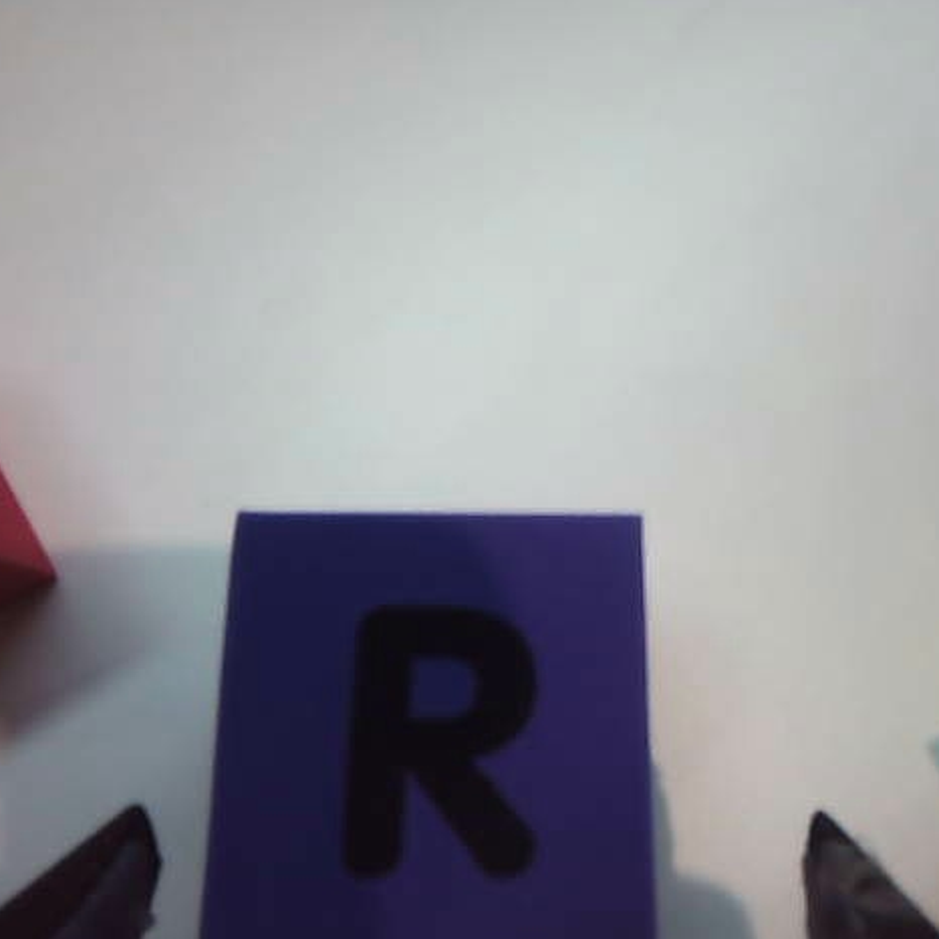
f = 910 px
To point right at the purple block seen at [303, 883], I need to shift 20 mm to the left and 10 mm down.
